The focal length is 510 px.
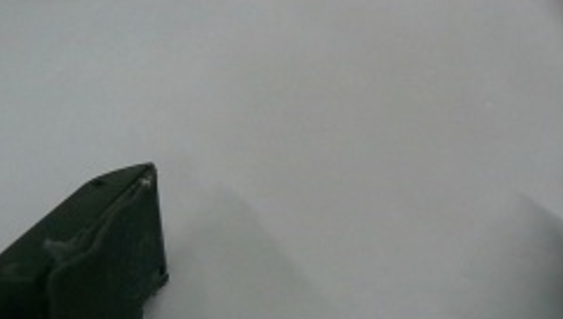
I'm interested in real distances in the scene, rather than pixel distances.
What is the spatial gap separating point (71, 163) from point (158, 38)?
0.04 m

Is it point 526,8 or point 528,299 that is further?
point 526,8

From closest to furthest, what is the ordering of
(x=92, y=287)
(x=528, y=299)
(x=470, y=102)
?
(x=92, y=287) < (x=528, y=299) < (x=470, y=102)

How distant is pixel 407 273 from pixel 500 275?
0.062ft

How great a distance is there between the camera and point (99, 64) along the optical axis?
131 mm

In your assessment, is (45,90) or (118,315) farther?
(45,90)

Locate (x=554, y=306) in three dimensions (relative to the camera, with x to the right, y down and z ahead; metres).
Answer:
(0.053, 0.029, 0.094)

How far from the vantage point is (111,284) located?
0.236 ft

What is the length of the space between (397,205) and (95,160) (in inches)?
2.67

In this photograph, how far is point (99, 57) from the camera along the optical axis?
132 millimetres

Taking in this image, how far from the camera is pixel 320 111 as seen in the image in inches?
4.71

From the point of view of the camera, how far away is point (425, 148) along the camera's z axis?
0.370ft

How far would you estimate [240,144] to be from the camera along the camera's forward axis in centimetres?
11.7

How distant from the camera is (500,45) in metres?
0.12

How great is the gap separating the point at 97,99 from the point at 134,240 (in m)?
0.06

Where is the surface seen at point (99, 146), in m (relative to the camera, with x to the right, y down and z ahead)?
(-0.041, -0.003, 0.120)

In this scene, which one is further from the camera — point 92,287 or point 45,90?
point 45,90

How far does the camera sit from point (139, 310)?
0.267 feet

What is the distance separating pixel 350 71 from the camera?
124 millimetres

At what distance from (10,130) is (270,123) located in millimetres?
60

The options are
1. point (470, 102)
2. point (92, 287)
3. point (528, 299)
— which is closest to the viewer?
point (92, 287)

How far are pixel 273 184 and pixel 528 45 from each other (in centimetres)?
7.4

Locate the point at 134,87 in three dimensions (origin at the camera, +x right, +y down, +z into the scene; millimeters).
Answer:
(-35, -17, 127)
